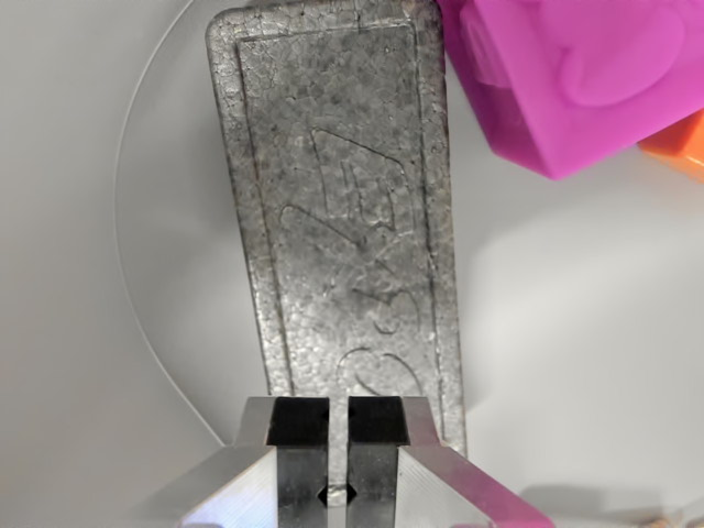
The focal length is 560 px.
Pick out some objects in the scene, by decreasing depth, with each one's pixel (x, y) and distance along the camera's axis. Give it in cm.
1. gray metal bar: [333, 112]; 12.6 cm
2. magenta plastic block: [556, 88]; 10.2 cm

